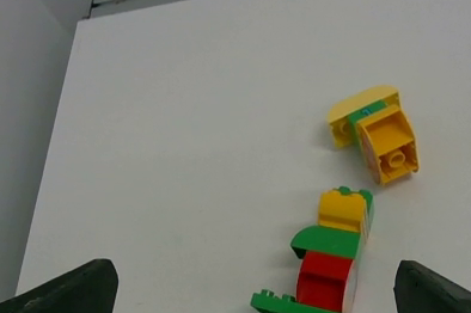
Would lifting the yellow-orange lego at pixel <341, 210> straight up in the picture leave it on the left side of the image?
No.
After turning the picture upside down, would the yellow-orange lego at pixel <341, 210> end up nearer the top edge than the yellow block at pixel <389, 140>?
Yes.
